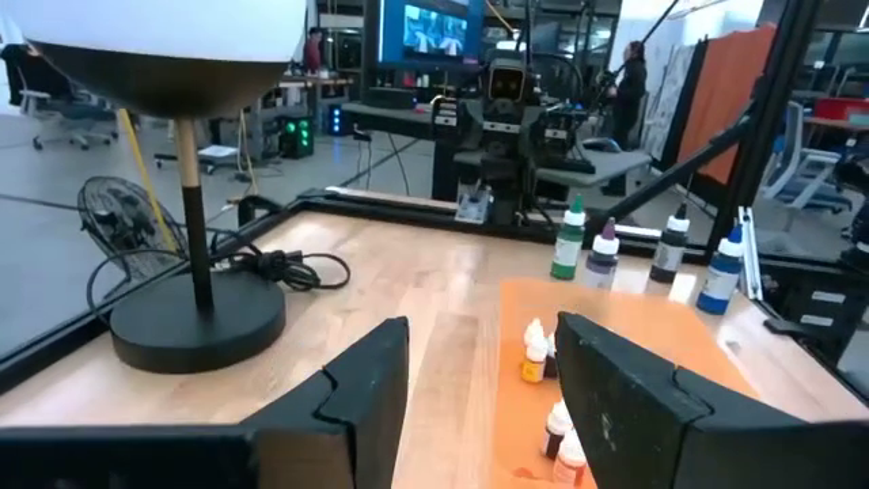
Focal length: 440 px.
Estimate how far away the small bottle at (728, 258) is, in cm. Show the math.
Actual size ≈ 11.9 cm
Endpoints: (709, 313), (741, 226)
Size in the image = √((741 - 709)² + (313 - 226)²) = 93 px
Depth = focal length × actual size / size in the image = 440 × 11.9 / 93 = 56.3 cm
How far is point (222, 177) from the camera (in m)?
3.730
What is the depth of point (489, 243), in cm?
73.8
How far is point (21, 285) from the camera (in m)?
2.108
